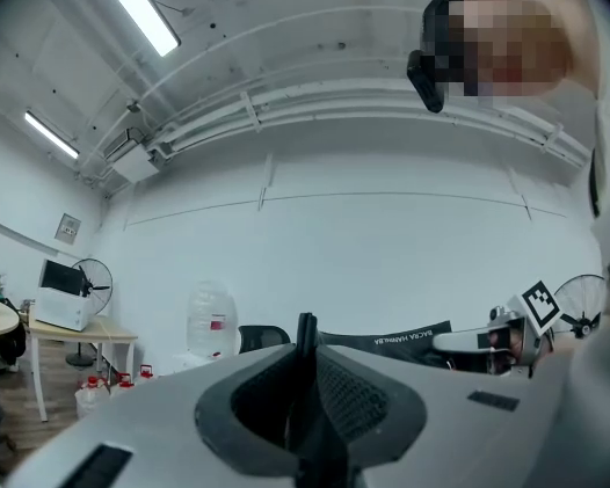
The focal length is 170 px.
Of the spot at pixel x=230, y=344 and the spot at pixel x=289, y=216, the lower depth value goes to the spot at pixel x=230, y=344.
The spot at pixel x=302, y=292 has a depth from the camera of 1.1 m.
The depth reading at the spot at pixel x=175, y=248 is 1.6 m.
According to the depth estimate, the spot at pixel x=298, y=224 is 1.3 m from the camera.
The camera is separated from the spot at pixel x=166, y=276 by 1.5 m.
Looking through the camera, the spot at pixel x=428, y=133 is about 1.4 m away.
